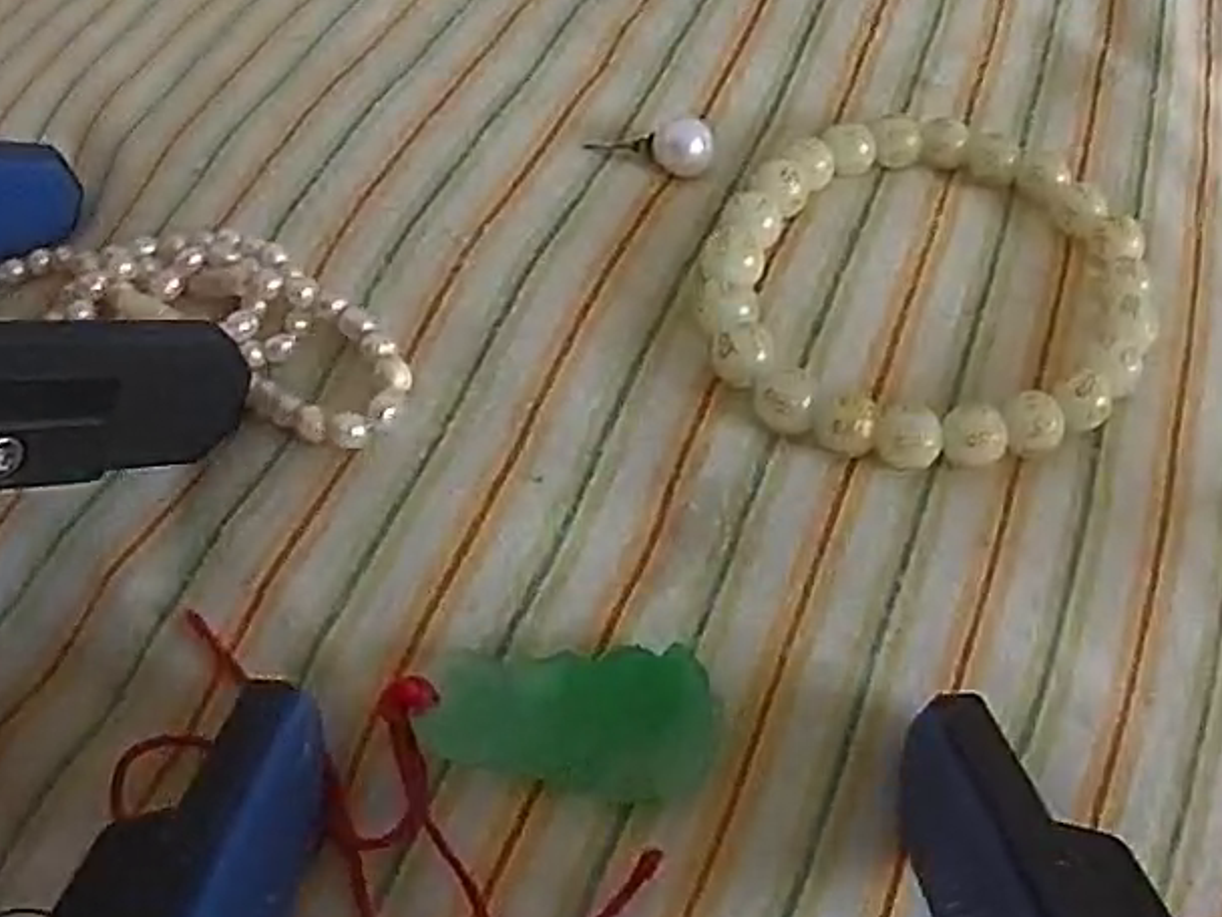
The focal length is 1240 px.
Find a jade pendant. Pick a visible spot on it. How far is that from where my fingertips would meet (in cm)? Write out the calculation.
Where the fingertips would meet: pixel (608, 722), depth ≈ 12.9 cm
Jade pendant: pixel (581, 726), depth ≈ 12.2 cm
Forward = object depth - fingertip depth = 12.2 - 12.9 = -0.7 cm
Right of the fingertips ≈ -0.3 cm
Down from the fingertips ≈ -0.2 cm
Distance = √(forward² + right² + down²) = √((-0.7)² + (-0.3)² + (-0.2)²) = 0.8 cm
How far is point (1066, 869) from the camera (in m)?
0.084
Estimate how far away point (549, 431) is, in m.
0.145
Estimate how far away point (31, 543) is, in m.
0.137
